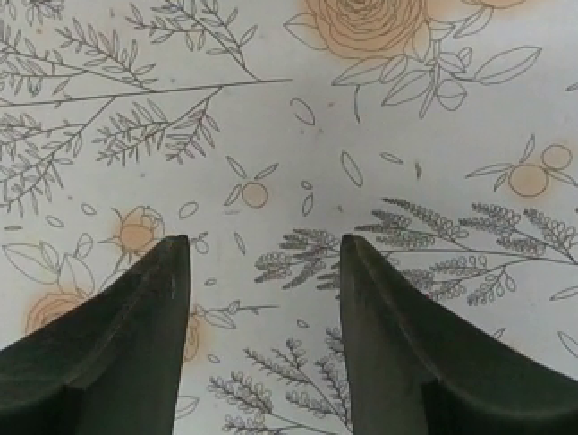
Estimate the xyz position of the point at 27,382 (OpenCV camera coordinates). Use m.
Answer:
(-0.028, 0.017, 0.075)

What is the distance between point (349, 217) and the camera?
0.778ft

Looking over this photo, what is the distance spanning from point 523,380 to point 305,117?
0.538 ft

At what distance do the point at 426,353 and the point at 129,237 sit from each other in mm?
187

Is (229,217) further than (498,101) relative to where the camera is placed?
Yes

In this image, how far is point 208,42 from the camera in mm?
232

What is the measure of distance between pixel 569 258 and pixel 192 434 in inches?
5.97

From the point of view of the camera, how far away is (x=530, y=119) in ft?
0.71

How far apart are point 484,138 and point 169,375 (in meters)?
0.14

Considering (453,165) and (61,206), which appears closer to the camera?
(453,165)

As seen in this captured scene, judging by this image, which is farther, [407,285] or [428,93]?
[428,93]

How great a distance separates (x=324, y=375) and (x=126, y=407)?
0.569 feet

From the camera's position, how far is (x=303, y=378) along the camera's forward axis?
257mm

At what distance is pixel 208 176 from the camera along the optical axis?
0.24m

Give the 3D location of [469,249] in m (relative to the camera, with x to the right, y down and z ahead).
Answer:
(0.058, 0.010, 0.231)

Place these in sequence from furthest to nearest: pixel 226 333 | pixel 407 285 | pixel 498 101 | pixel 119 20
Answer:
pixel 226 333, pixel 119 20, pixel 498 101, pixel 407 285

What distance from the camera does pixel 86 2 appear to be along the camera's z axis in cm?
23.9

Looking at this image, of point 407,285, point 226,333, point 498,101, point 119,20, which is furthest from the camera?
point 226,333

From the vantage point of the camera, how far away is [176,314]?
132mm

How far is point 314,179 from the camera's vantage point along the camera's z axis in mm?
237

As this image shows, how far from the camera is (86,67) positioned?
245 millimetres

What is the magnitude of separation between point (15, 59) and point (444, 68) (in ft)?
0.50

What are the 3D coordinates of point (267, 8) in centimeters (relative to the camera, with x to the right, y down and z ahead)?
(-0.7, -6.8, 22.5)
